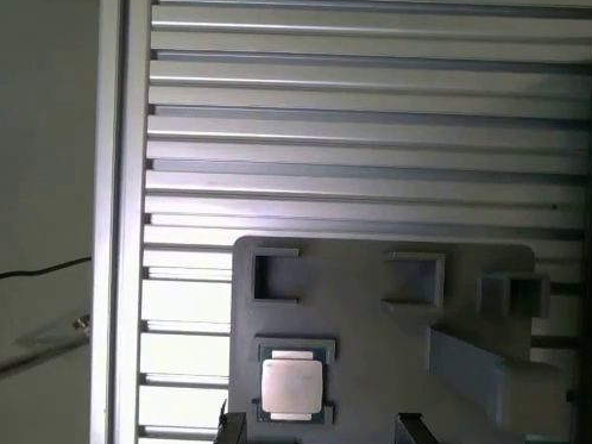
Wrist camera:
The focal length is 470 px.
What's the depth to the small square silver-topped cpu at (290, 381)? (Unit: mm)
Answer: approx. 326 mm
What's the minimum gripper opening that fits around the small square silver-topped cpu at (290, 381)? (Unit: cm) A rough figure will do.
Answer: approx. 4 cm
